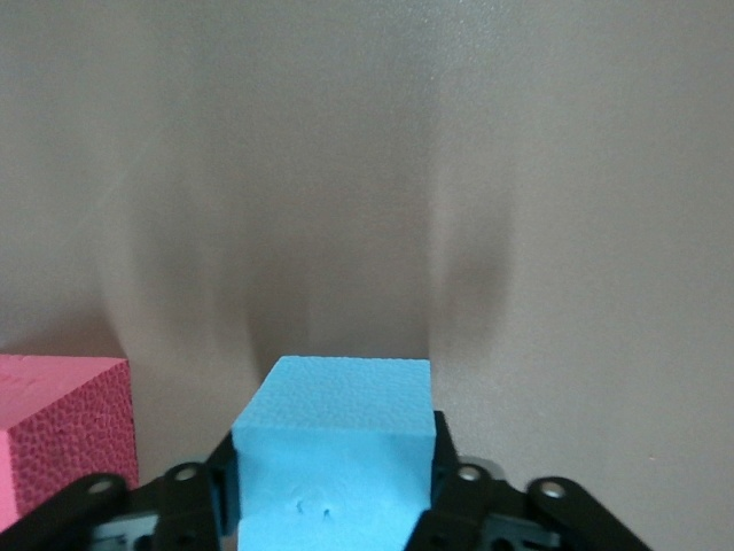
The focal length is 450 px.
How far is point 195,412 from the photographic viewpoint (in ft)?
0.61

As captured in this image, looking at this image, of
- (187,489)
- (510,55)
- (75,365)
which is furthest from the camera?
(75,365)

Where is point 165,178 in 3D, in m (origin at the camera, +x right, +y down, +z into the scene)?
(-0.079, -0.039, 0.170)

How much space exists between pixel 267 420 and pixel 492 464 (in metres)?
0.10

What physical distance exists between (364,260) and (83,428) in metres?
0.12

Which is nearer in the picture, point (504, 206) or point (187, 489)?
point (187, 489)

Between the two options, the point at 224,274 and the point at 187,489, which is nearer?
the point at 187,489

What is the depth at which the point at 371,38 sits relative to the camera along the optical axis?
15.7 centimetres

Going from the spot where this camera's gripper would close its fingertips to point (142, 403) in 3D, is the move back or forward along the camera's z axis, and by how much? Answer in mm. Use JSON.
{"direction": "forward", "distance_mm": 23}

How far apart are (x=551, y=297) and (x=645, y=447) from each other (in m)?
0.07

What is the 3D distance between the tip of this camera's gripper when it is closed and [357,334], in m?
0.04

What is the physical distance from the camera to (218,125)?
16.5 centimetres

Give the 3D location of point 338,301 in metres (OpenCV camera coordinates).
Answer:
(-0.012, 0.008, 0.174)

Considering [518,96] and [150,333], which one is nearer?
[518,96]

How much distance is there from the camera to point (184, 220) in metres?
0.17

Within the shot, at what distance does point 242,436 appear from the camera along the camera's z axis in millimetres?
124

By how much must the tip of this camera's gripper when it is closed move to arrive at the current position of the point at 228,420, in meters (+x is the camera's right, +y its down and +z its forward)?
(-0.049, -0.003, 0.022)

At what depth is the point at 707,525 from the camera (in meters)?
0.18

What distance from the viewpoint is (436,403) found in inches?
7.05

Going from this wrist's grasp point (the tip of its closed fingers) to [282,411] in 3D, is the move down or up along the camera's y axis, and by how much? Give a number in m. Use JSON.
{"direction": "up", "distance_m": 0.024}

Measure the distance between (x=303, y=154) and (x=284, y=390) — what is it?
0.280ft

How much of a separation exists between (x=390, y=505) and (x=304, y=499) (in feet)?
0.08

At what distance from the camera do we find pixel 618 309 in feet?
0.55

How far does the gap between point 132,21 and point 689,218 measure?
0.708ft

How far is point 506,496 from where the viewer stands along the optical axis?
4.39 inches

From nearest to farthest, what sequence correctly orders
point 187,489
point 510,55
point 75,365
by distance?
point 187,489
point 510,55
point 75,365

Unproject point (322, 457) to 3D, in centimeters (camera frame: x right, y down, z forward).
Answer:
(-1.3, 4.9, 12.4)
